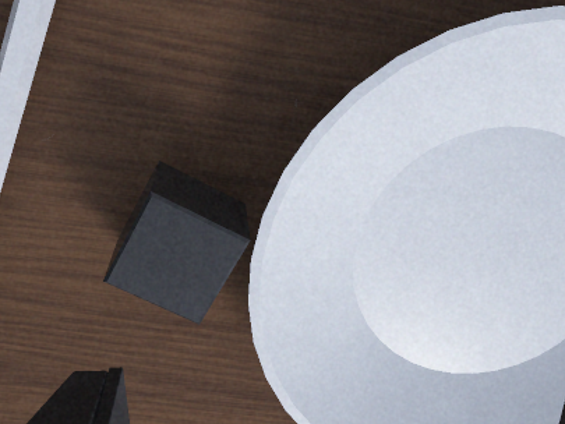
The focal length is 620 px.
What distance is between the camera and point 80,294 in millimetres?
185

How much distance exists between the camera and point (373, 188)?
0.176m

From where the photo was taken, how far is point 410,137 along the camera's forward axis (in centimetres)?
16.9

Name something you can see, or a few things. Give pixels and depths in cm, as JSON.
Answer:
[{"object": "pencil", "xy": [14, 73], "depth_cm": 15.2}, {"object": "block", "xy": [179, 244], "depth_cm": 15.3}, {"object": "plate", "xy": [477, 246], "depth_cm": 18.9}]

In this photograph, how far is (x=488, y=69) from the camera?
0.518 feet

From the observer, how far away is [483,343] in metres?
0.202

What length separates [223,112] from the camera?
0.170 m

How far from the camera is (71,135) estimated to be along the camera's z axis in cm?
16.8

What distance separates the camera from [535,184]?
0.601ft
